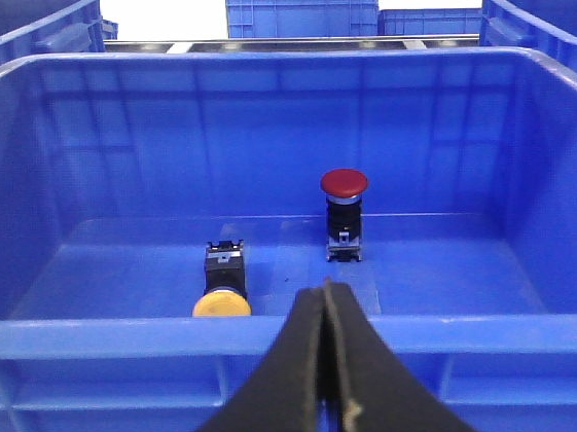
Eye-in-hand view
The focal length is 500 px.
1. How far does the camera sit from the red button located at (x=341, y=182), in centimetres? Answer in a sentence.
The z-distance from the camera to the red button located at (x=341, y=182) is 38.6cm.
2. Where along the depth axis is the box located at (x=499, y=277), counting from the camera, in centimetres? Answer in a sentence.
Seen from the camera, the box located at (x=499, y=277) lies at a depth of 39.4cm.
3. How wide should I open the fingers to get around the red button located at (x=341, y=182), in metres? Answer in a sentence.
To fit around the red button located at (x=341, y=182), the fingers should spread 0.035m.
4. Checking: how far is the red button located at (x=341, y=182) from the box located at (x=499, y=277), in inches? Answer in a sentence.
The actual distance between the red button located at (x=341, y=182) and the box located at (x=499, y=277) is close to 5.6in.
